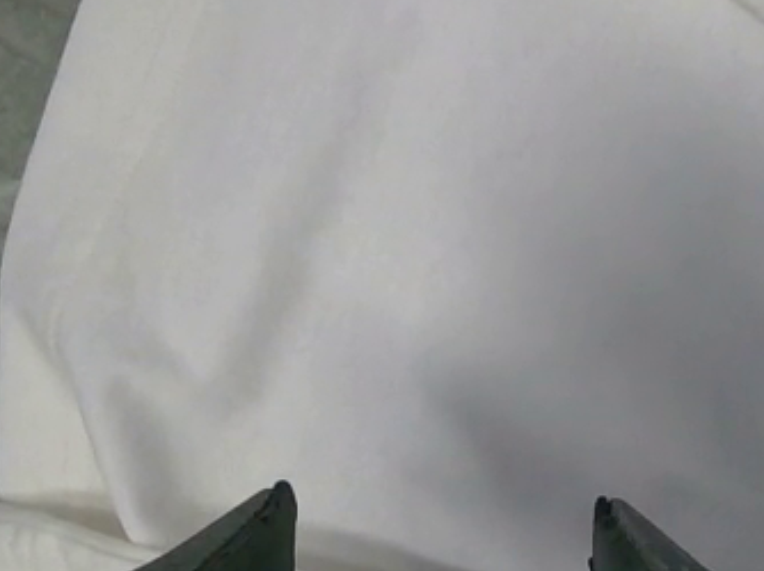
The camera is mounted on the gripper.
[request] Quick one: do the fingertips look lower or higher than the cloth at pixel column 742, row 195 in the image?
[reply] Lower.
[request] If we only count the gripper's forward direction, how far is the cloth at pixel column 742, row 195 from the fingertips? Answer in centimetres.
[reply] 6.7
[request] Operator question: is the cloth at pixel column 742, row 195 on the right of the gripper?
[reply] Yes.
